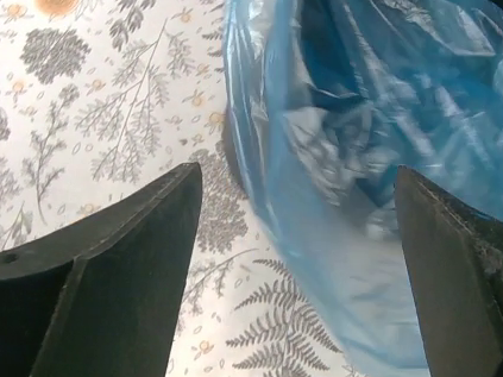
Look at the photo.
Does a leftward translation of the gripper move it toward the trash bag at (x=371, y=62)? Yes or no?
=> No.
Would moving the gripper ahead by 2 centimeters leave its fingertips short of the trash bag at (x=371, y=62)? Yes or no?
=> Yes.
